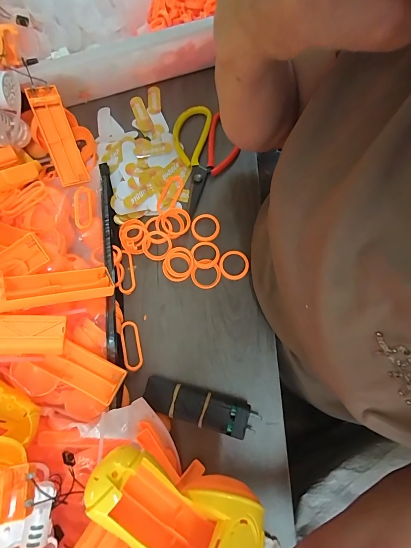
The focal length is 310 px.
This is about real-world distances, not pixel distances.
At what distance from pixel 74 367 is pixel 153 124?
1.050 feet

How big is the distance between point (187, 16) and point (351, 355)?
453mm

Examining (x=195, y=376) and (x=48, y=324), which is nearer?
(x=48, y=324)

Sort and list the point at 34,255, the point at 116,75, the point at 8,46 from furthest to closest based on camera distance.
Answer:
the point at 116,75 > the point at 8,46 > the point at 34,255

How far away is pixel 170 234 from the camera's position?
374 millimetres

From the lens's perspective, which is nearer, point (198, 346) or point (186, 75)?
point (198, 346)

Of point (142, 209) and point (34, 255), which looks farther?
point (142, 209)

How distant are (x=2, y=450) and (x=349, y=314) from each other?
30.1 centimetres

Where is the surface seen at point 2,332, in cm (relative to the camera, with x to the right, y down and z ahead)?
(-16.9, 4.9, 25.6)

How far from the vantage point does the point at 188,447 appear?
12.63 inches

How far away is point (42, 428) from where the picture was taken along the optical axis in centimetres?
28.5

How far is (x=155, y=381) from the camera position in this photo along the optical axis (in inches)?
12.86

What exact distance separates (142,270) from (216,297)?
0.095 metres

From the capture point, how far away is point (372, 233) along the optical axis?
18.6 cm

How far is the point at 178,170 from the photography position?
0.402 m

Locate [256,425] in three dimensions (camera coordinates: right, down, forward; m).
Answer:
(0.054, 0.161, 0.326)

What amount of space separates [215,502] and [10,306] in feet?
0.733

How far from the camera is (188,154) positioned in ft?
1.362

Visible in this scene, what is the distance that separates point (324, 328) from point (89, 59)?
0.377m

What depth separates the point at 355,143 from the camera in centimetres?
18.9

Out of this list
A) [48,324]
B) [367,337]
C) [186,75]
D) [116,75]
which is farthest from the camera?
[186,75]

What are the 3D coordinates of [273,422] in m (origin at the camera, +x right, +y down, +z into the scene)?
(0.072, 0.157, 0.326)

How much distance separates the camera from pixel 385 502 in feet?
0.809
